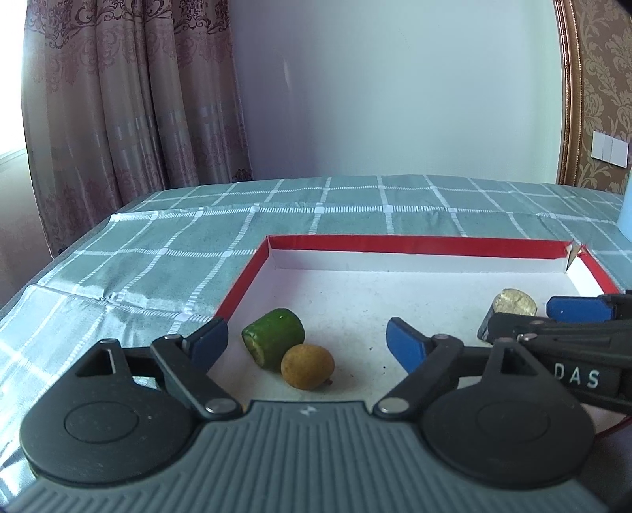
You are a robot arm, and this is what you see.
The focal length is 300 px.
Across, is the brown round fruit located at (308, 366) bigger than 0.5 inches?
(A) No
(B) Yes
B
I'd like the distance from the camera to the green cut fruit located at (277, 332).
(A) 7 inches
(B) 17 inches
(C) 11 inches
A
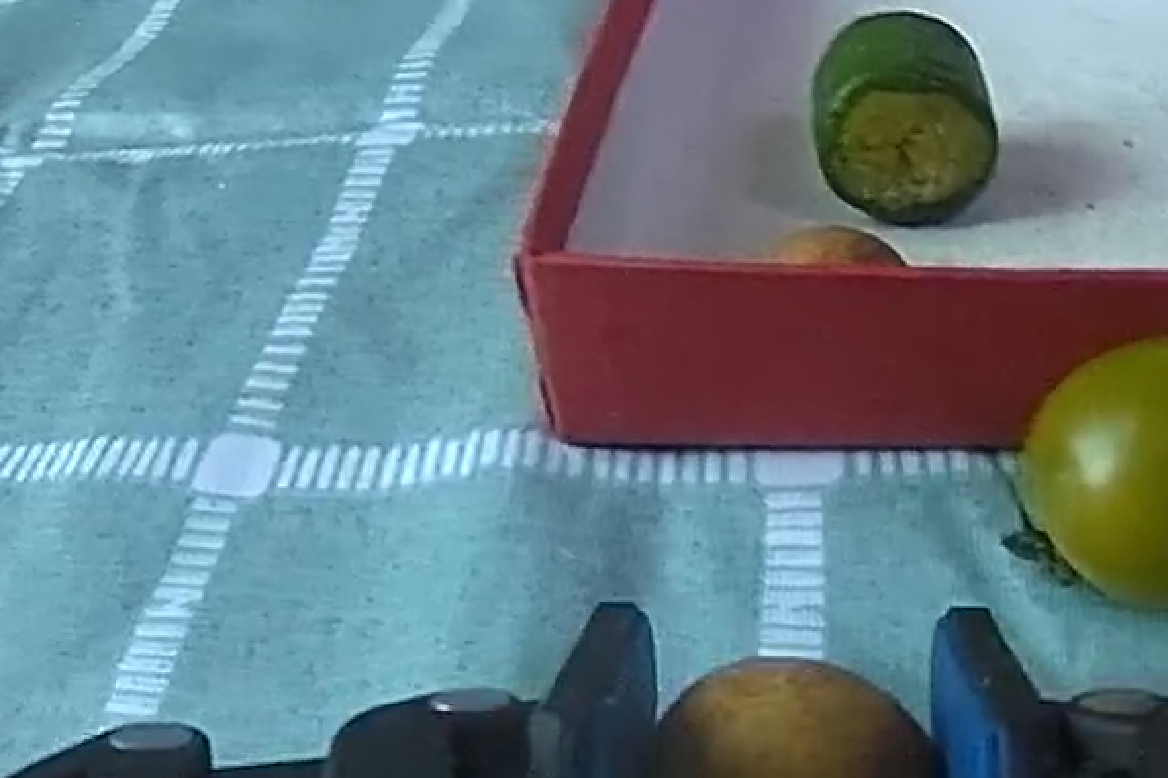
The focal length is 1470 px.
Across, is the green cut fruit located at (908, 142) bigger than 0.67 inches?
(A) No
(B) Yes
B
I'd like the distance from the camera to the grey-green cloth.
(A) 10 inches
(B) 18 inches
A
